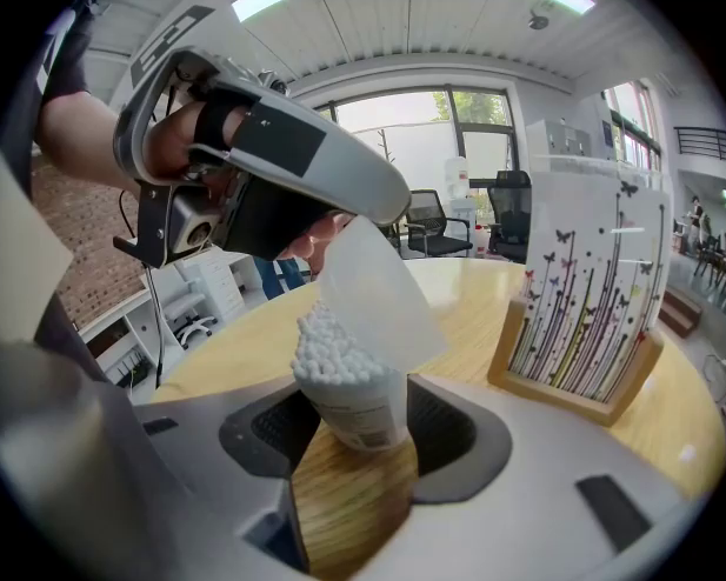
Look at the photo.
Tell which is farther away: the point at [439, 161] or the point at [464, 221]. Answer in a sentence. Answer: That's the point at [439, 161].
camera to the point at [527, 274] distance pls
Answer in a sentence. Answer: The point at [527, 274] sits about 0.09m away.
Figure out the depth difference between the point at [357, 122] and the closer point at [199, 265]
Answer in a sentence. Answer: Depth difference is 0.47m.
